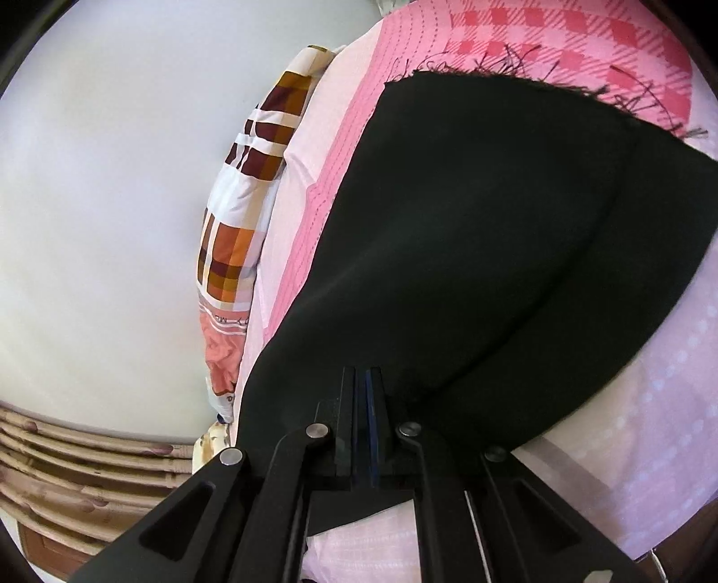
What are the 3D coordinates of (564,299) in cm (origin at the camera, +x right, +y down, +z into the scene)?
(6.9, -0.2, 7.4)

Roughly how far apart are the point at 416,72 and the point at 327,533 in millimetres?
381

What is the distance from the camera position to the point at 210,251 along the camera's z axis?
0.514 m

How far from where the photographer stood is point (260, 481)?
0.206 ft

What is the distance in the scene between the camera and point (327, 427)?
0.081m

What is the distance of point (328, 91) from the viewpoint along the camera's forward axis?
31.0 cm

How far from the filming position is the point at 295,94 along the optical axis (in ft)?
1.199

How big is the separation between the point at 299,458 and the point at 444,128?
15.7 centimetres

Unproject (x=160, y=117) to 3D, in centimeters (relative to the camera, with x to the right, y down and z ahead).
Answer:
(-42.6, -40.6, 37.6)

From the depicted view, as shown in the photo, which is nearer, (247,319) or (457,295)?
(457,295)

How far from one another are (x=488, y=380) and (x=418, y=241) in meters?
0.071

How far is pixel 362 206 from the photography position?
178mm

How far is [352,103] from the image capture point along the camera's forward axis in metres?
0.230

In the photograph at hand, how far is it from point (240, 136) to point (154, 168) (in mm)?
228

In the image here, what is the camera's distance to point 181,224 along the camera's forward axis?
1.826ft

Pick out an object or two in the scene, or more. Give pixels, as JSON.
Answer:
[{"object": "pink bedsheet", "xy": [628, 404]}]

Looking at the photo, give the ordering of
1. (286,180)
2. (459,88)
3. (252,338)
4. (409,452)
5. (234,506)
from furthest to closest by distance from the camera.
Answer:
(252,338) > (286,180) > (459,88) > (409,452) > (234,506)

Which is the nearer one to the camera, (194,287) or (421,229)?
(421,229)
